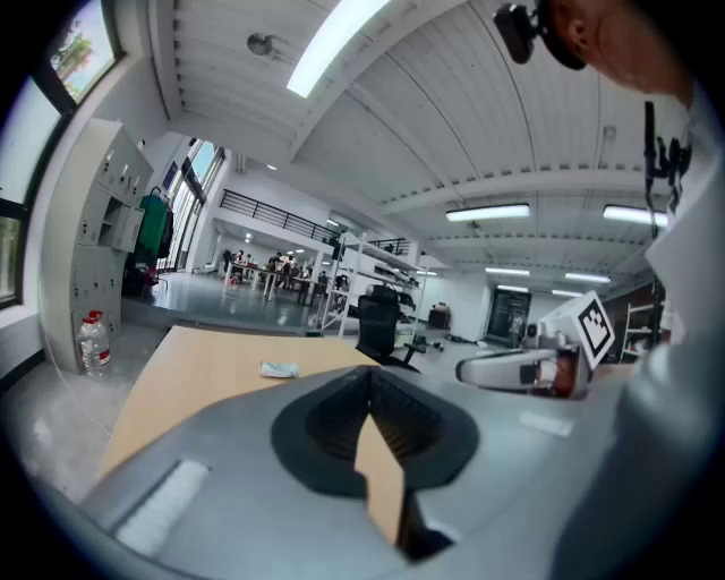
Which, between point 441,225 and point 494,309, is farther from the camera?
point 494,309

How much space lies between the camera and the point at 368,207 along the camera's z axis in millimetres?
3068

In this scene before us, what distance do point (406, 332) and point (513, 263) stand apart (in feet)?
12.458

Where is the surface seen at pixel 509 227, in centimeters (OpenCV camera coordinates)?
(265.7, -99.6, 247.7)

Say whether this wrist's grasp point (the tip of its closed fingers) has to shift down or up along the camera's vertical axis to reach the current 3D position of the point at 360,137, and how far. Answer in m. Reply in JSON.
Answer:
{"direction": "up", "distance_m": 1.722}

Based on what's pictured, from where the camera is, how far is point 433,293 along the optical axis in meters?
5.802

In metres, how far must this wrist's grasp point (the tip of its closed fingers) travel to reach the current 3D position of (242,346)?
0.860

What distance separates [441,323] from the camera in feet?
17.722

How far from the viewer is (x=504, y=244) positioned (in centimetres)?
286.4

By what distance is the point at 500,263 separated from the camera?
167.65 inches

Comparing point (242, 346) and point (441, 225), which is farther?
point (441, 225)

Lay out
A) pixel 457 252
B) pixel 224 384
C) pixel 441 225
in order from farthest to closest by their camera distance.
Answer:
pixel 457 252 → pixel 441 225 → pixel 224 384

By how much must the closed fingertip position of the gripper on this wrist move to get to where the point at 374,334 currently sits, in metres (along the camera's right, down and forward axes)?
(0.088, 0.436, 1.405)

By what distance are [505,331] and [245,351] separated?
698.5 cm

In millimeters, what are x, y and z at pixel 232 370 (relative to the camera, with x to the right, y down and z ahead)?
(-478, 327, 487)

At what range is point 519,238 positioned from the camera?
261.2 centimetres

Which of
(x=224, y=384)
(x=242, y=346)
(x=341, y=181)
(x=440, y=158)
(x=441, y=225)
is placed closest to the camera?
(x=224, y=384)

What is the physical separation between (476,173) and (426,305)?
4886 mm

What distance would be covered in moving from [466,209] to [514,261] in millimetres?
3310

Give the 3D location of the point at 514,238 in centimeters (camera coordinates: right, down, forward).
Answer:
(300.5, -85.8, 267.9)

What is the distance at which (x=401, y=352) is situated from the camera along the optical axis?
130.06 inches

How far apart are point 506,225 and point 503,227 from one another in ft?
0.261

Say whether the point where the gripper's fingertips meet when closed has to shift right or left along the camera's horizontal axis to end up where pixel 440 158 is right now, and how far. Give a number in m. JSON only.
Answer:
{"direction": "right", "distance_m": 0.887}

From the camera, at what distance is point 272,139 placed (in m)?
1.760

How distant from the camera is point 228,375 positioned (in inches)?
17.85

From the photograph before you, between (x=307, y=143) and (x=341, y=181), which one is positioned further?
(x=341, y=181)

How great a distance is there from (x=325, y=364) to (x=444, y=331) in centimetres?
557.8
